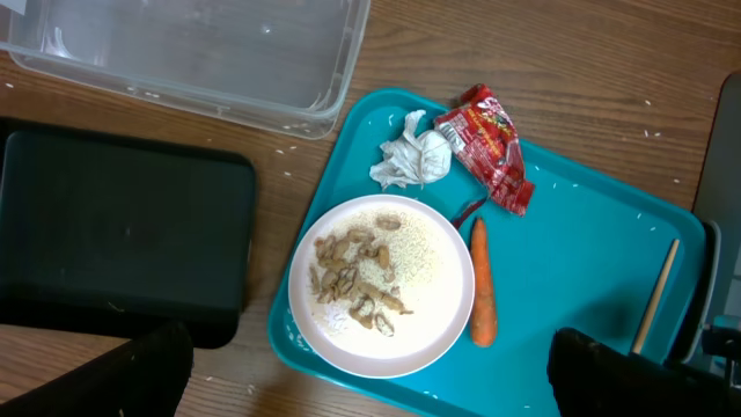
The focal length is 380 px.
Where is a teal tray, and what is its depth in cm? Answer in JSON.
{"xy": [577, 255], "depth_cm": 40.5}
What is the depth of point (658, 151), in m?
0.408
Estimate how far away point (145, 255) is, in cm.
37.9
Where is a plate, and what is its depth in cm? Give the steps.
Location: (364, 365)
Opposite edges: (380, 195), (380, 378)
Span in the image = 378 - 195 = 183 px
Real span ≈ 18.6 cm
Distance = focal length × real span / span in the image = 380 × 18.6 / 183 = 38.6 cm
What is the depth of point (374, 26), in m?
0.383
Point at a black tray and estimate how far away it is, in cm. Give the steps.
Location: (127, 209)
Opposite edges: (107, 334), (131, 137)
Span in the image = √((131 - 107)² + (334 - 137)²) = 198 px
Real span ≈ 19.7 cm
Distance = focal length × real span / span in the image = 380 × 19.7 / 198 = 37.8 cm
